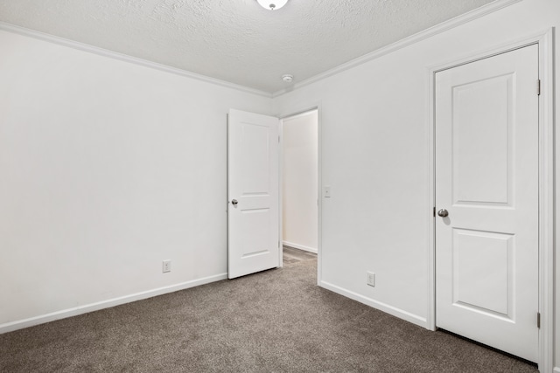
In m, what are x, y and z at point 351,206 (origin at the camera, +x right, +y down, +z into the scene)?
(0.72, 0.20, 2.88)

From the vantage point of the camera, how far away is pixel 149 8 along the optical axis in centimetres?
200

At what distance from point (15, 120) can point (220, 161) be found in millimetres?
1833

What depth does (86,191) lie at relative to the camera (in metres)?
2.56

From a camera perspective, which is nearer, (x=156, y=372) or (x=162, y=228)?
(x=156, y=372)

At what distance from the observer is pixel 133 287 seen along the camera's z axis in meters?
2.83

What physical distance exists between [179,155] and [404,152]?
7.43ft

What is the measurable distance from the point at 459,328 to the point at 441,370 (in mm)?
498

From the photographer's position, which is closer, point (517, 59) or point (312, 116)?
point (517, 59)

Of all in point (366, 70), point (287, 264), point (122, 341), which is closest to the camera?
point (122, 341)

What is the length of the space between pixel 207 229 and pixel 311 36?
2.29 m

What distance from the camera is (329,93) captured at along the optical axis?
3.13 metres

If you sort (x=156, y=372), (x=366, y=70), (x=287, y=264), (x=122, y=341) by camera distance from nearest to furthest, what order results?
(x=156, y=372) < (x=122, y=341) < (x=366, y=70) < (x=287, y=264)

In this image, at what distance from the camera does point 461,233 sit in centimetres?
212

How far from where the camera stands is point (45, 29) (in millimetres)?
2268

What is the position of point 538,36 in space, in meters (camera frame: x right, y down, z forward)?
(1.58, -0.92, 1.75)

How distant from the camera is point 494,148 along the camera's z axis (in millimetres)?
1936

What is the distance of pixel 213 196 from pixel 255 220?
63cm

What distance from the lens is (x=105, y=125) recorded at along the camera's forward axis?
2.66 metres

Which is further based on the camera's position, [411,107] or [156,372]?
[411,107]

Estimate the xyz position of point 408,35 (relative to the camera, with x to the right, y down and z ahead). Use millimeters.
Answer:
(1064, -1256, 2373)

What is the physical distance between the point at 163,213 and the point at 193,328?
1247mm

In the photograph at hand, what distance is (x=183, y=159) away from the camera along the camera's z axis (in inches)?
124
